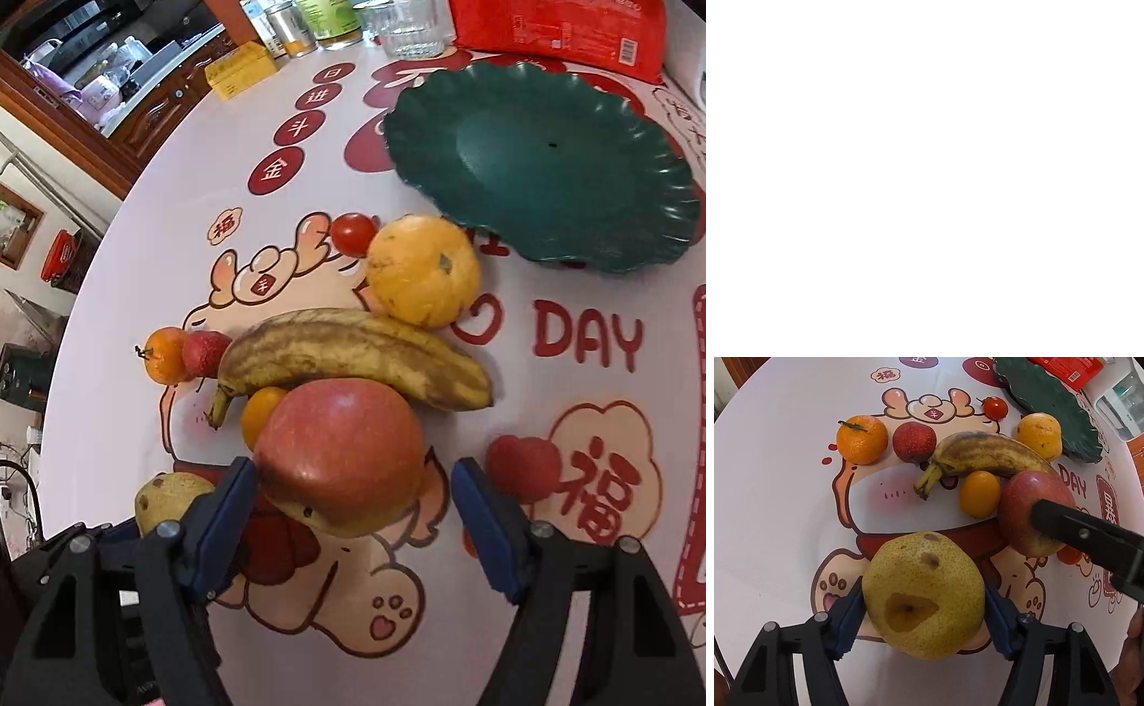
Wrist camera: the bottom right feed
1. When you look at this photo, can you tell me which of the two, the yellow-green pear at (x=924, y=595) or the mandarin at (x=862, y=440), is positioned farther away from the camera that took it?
mandarin
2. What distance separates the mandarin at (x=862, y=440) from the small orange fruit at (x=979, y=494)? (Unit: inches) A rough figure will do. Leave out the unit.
4
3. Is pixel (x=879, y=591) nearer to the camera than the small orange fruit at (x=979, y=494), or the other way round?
pixel (x=879, y=591)
